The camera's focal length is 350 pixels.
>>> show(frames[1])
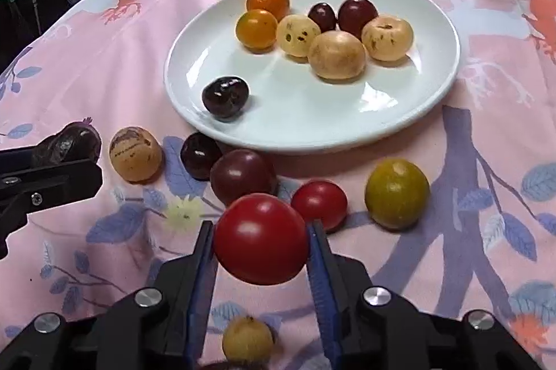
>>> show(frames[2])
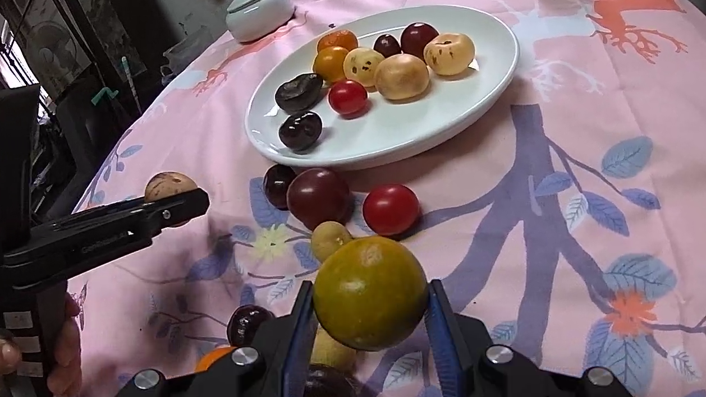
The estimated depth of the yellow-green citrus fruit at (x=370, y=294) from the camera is 10.3 cm.
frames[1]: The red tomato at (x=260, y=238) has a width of 3.1 cm.
